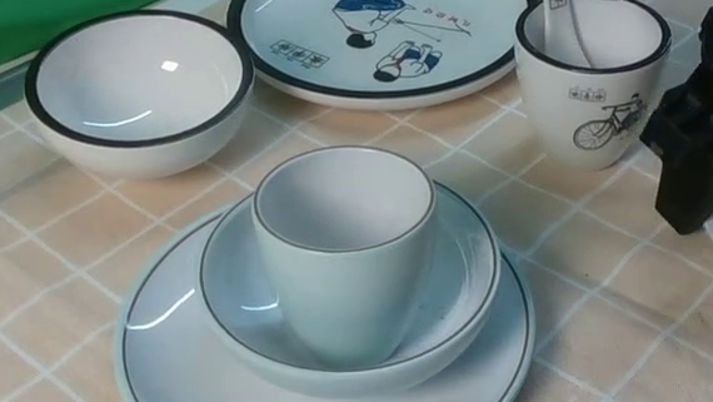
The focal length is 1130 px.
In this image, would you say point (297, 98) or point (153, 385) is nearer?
point (153, 385)

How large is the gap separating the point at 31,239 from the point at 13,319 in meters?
0.05

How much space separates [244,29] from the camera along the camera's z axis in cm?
67.8

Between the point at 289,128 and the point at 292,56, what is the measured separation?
64 mm

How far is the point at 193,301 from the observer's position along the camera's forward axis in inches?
20.09

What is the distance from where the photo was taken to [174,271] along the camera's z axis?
524 mm

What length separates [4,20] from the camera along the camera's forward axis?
682mm

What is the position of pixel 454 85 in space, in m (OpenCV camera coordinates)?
(0.054, -0.064, 0.619)

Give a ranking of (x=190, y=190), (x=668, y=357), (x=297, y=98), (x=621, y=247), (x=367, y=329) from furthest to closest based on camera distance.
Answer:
(x=297, y=98), (x=190, y=190), (x=621, y=247), (x=668, y=357), (x=367, y=329)

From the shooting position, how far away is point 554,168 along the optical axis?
596 mm

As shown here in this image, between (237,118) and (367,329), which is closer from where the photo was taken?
(367,329)

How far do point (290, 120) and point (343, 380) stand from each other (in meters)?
0.23

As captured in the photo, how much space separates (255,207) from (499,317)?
0.12 metres

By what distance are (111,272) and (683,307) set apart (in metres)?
0.27

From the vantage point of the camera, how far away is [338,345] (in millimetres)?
458

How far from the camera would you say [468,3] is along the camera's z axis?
71.3 centimetres

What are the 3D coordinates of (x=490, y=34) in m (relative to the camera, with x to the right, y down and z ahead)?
(0.082, -0.102, 0.683)

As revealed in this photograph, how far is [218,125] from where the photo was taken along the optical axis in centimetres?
56.0

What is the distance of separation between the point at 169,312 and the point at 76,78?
0.531ft

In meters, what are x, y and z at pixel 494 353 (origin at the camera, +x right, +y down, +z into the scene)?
(0.059, 0.065, 0.482)

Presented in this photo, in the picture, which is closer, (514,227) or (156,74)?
(514,227)

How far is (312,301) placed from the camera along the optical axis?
441 millimetres

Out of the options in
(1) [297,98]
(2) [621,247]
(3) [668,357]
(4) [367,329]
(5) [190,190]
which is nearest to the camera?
(4) [367,329]
